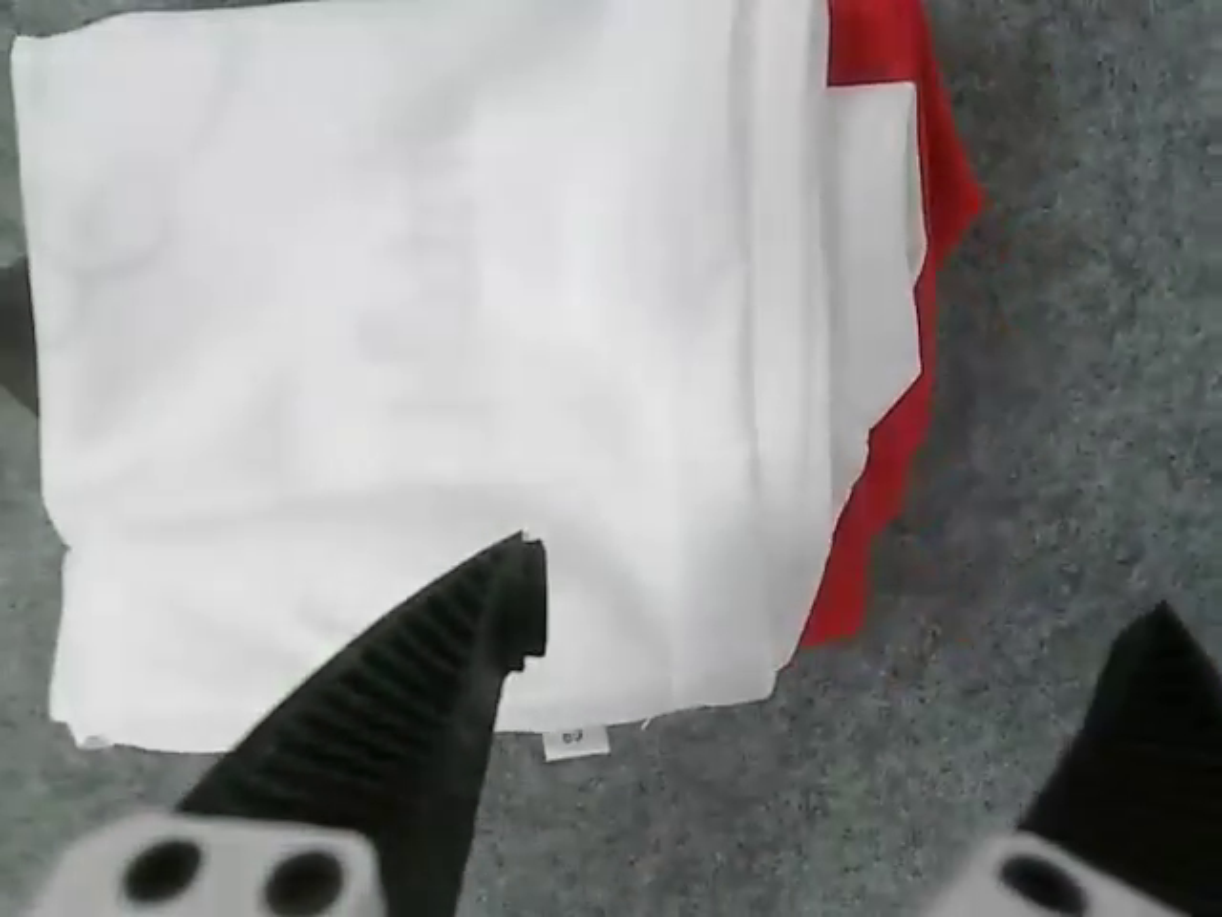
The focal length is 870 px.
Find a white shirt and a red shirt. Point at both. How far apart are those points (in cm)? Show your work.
White shirt: pixel (422, 344), depth ≈ 17.1 cm
Red shirt: pixel (949, 197), depth ≈ 17.6 cm
Difference across the image ≈ 11.0 cm
Depth difference = 17.6 − 17.1 = 0.5 cm
Total distance = √(difference across the image² + depth difference²) = √(11.0² + 0.5²) = 11.0 cm
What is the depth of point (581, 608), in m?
0.16
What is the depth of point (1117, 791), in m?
0.09
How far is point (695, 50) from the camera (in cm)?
14.6
